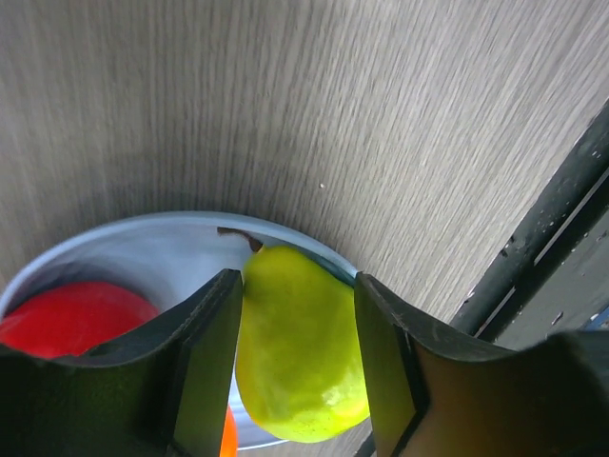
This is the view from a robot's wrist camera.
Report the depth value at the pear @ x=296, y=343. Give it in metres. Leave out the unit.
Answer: 0.147
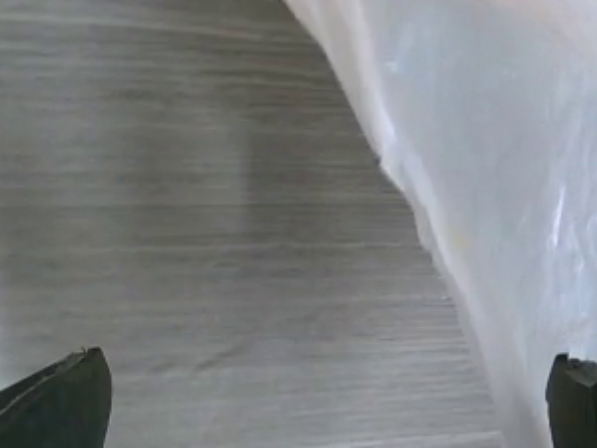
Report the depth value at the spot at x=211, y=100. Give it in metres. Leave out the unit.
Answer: 0.240
